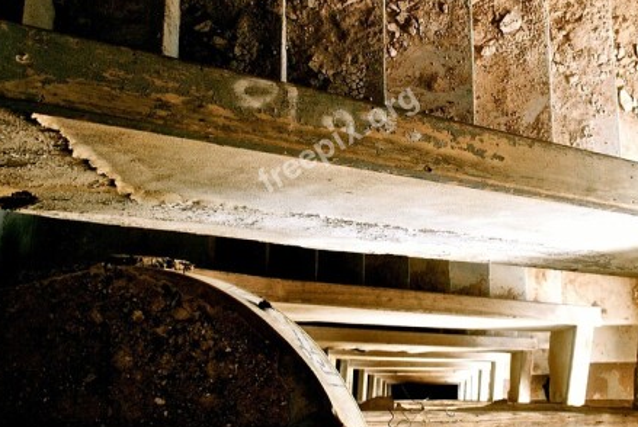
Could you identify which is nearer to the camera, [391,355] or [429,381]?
[391,355]

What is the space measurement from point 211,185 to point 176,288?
0.31m

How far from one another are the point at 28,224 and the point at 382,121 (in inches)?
136

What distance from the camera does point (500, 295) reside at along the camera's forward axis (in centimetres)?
430

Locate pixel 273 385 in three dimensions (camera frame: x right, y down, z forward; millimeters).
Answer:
(-118, 466, 1797)

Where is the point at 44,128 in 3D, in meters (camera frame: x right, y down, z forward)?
(-0.62, -0.19, 1.52)

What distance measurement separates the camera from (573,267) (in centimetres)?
282

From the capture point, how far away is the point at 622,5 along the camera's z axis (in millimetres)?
3178

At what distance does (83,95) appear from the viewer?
1.43 m

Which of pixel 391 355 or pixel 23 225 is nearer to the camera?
pixel 23 225

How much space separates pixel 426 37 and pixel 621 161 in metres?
0.88

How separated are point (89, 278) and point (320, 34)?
1.13m

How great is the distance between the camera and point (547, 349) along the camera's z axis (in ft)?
18.1

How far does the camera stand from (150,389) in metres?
1.77

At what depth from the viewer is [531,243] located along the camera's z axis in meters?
2.51

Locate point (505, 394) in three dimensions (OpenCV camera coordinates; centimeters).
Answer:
(183, 178, 631)

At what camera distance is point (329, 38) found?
2.27m

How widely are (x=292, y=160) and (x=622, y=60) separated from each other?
2.30 m

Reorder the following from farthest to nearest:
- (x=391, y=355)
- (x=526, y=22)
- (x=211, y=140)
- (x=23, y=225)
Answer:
(x=391, y=355)
(x=23, y=225)
(x=526, y=22)
(x=211, y=140)

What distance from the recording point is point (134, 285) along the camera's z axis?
183cm

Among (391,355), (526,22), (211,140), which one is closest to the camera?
(211,140)

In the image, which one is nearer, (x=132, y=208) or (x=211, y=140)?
(x=211, y=140)

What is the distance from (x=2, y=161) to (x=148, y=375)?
0.67m
